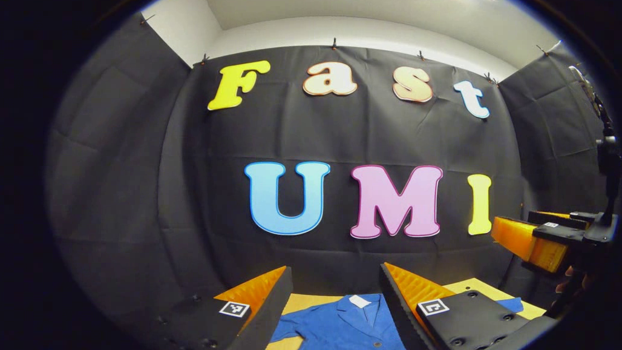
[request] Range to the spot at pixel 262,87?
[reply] It's 76.3 cm away.
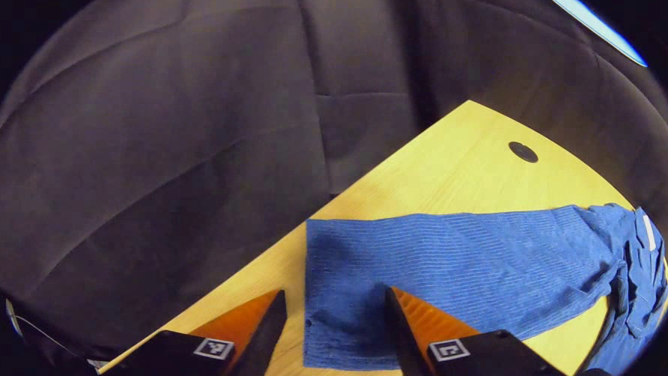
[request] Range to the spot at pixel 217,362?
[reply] It's 5.3 cm away.
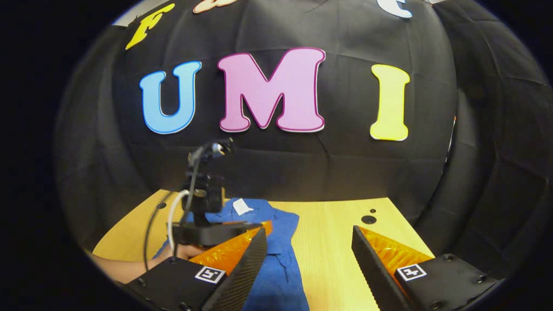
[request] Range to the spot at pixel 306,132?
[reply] It's 56.7 cm away.
